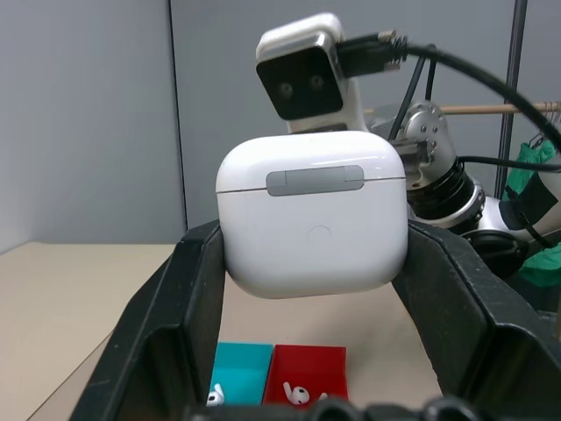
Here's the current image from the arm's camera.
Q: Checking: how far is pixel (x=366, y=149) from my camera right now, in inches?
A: 4 inches
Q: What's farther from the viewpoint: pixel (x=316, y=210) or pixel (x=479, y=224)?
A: pixel (x=479, y=224)
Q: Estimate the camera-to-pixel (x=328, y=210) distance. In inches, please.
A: 4 inches
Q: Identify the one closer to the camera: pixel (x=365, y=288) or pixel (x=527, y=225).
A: pixel (x=365, y=288)
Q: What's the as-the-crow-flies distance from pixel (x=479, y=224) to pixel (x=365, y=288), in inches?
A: 11 inches
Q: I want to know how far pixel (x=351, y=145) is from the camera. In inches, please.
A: 4 inches
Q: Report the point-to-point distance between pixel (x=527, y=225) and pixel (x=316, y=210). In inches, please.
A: 12 inches
